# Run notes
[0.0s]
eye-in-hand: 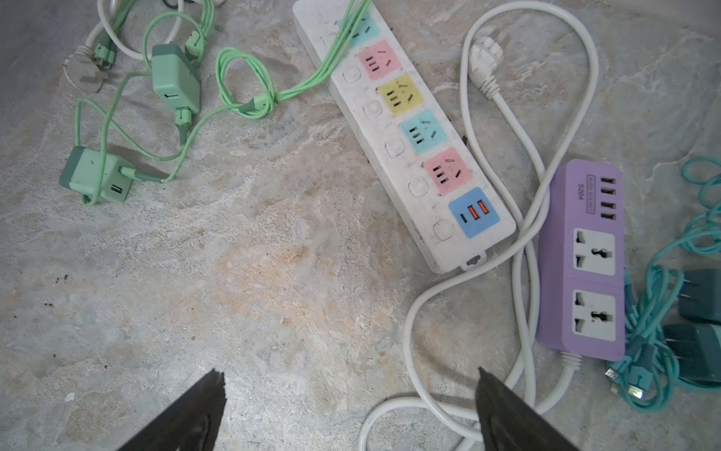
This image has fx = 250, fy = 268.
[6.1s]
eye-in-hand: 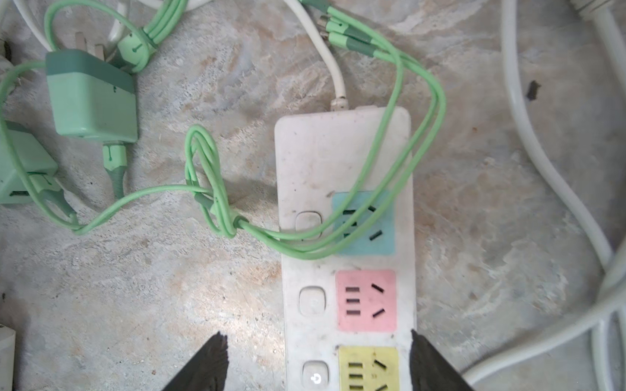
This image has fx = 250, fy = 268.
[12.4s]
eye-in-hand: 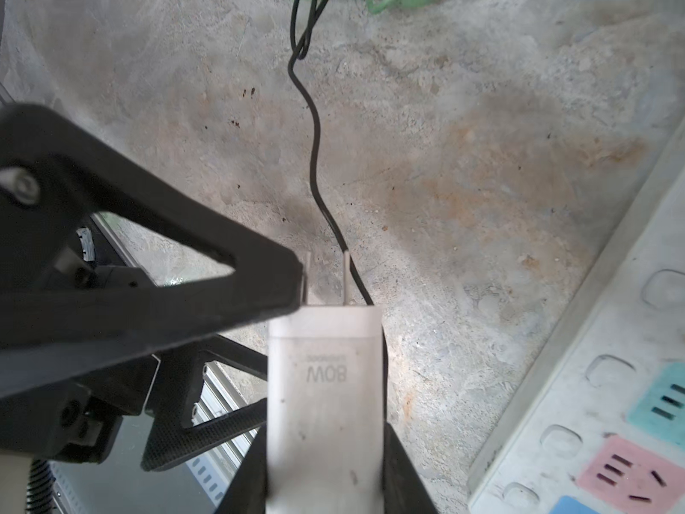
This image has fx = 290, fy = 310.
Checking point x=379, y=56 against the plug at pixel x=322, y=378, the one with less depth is the plug at pixel x=322, y=378.
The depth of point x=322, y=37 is 202 mm.
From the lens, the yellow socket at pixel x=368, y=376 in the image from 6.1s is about 145 mm away.
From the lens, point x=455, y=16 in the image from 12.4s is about 173 mm away.
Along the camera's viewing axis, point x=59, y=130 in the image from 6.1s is 161 mm out.
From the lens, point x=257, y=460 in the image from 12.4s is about 72 mm away.
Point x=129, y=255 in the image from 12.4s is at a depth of 315 mm.
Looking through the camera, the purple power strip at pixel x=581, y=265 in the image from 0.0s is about 216 mm away.
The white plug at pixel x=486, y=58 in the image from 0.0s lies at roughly 259 mm from the camera.
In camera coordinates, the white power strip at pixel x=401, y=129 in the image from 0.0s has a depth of 240 mm.
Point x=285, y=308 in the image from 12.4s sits 69 mm from the camera.
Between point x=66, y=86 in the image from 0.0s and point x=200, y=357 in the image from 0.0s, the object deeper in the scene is point x=66, y=86 in the image from 0.0s.
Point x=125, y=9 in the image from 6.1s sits 180 mm from the camera.
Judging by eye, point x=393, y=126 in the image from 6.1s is 146 mm from the camera.
